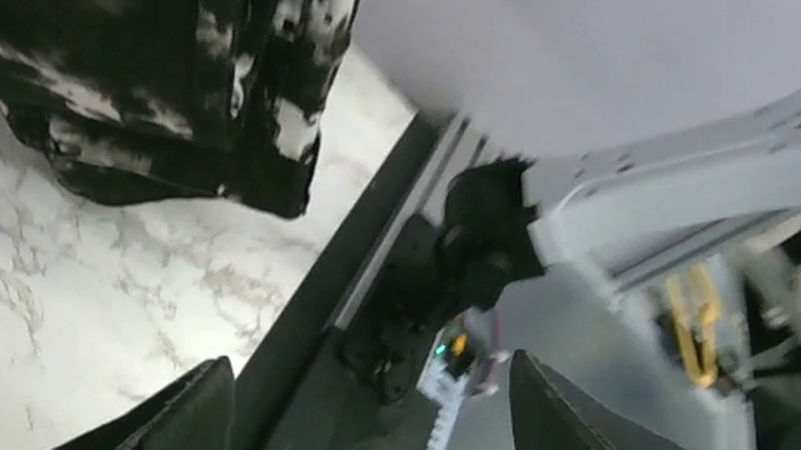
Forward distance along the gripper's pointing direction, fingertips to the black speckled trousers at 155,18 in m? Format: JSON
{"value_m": 0.192}
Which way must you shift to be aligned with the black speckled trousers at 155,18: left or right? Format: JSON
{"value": "left"}
